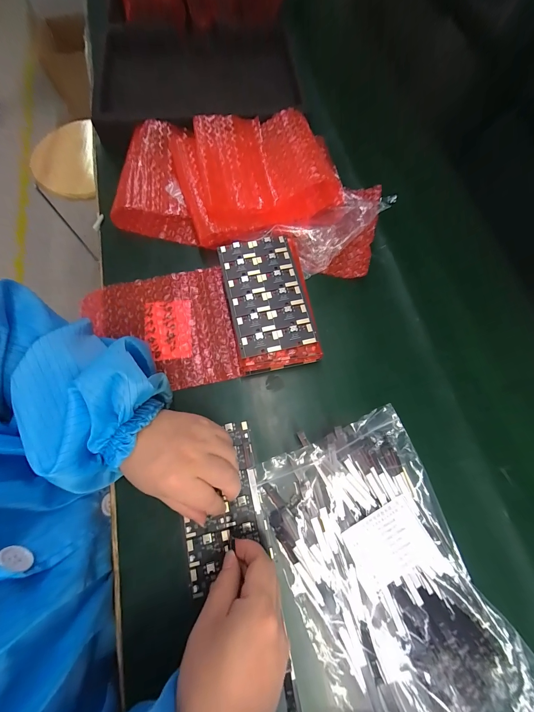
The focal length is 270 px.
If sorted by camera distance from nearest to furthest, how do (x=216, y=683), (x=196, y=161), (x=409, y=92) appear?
(x=216, y=683) → (x=196, y=161) → (x=409, y=92)

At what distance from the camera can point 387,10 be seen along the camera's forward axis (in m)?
0.811

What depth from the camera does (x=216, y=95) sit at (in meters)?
0.650

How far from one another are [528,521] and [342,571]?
7.15 inches

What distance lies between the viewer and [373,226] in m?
0.344

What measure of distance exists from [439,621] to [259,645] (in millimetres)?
158

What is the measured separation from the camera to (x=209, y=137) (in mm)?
345

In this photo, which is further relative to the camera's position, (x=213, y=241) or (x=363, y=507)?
(x=213, y=241)

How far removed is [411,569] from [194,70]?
2.858ft

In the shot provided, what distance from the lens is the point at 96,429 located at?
0.211 meters

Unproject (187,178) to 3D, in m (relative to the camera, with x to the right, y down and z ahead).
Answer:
(-0.099, -0.220, 0.340)

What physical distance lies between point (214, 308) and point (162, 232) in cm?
13.1

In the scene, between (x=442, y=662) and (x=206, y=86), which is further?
(x=206, y=86)

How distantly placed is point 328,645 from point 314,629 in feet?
0.045

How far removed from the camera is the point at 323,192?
328 mm

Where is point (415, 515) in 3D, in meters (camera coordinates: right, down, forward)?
(0.136, 0.146, 0.251)

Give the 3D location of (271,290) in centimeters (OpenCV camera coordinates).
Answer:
(0.4, -6.9, 29.2)

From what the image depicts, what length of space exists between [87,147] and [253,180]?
2.917 ft

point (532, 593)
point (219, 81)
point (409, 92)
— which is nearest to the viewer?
point (532, 593)

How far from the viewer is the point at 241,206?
32.5 centimetres

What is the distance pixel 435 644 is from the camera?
0.213 metres

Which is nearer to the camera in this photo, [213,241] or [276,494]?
[276,494]

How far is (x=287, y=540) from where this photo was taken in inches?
9.45
